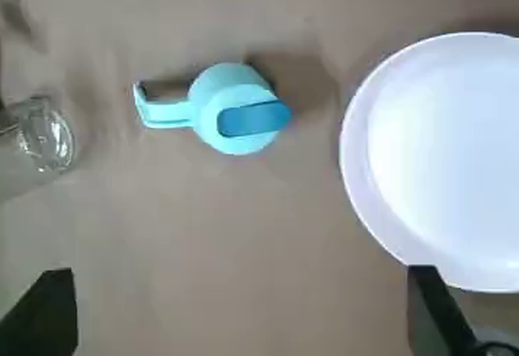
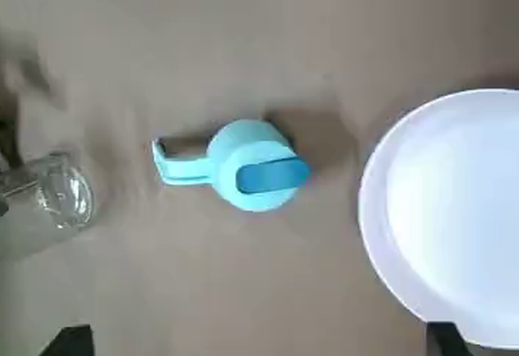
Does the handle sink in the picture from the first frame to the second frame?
yes
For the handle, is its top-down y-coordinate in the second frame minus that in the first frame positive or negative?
positive
